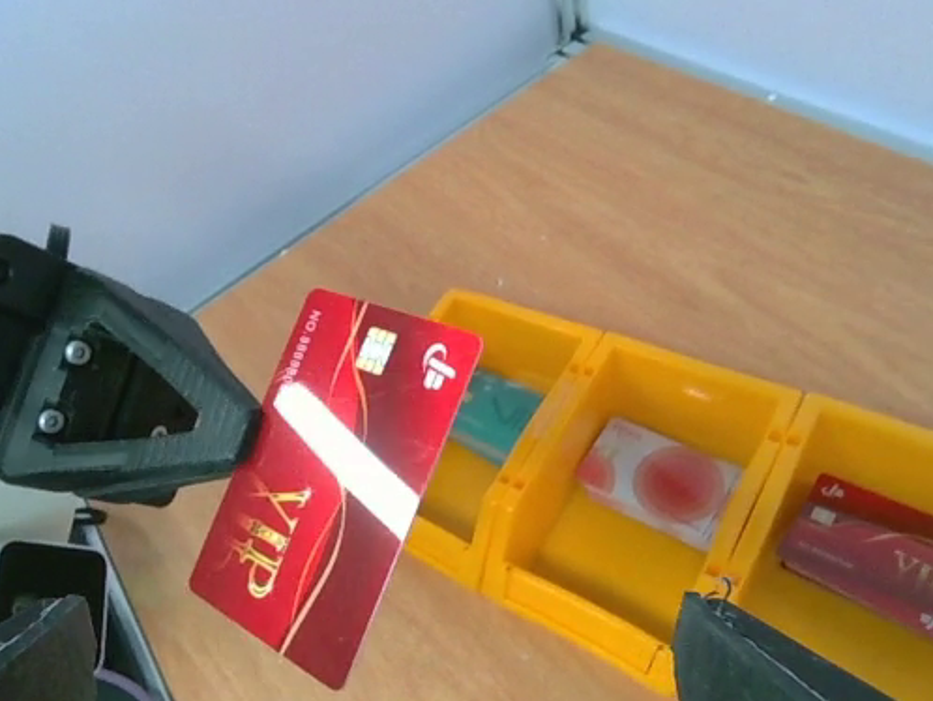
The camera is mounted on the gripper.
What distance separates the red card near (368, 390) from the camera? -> roughly 17.7 centimetres
